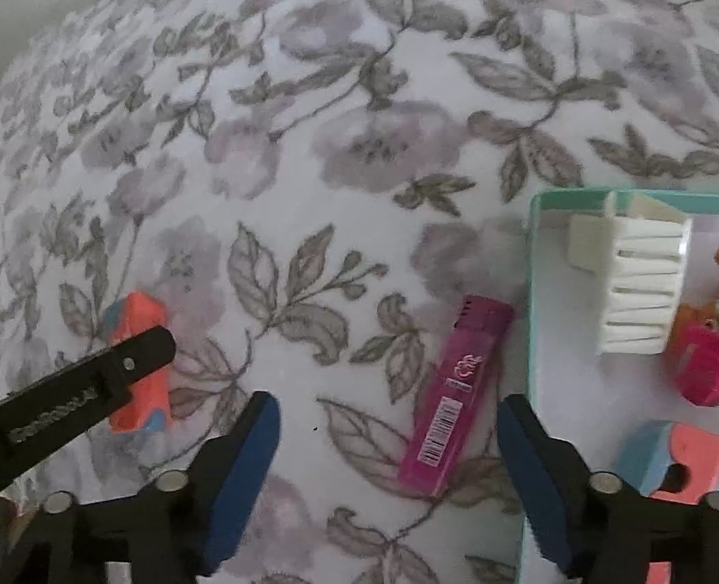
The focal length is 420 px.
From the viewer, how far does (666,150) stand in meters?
0.16

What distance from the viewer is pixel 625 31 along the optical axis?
0.17m

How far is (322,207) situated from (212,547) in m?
0.16

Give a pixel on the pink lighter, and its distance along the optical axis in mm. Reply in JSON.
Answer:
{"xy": [457, 394], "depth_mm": 150}

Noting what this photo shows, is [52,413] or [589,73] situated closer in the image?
[52,413]

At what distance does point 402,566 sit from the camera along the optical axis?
14.5 centimetres

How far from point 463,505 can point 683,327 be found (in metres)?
0.11

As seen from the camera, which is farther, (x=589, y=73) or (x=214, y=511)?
(x=589, y=73)

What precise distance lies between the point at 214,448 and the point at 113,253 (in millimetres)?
197

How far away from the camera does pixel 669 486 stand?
0.350 feet

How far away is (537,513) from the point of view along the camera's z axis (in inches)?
3.04

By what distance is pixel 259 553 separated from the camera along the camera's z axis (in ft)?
0.53

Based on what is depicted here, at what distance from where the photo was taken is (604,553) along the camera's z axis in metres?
0.05

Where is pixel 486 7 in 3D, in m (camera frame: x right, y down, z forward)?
(0.071, -0.164, 0.193)

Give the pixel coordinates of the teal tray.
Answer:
(538, 347)

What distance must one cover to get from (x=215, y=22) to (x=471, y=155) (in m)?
0.25

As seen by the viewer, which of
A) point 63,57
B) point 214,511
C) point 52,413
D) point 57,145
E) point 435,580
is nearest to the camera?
point 214,511

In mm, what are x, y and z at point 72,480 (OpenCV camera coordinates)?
(-180, 116, 197)

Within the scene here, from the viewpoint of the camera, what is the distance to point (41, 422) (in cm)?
8.8
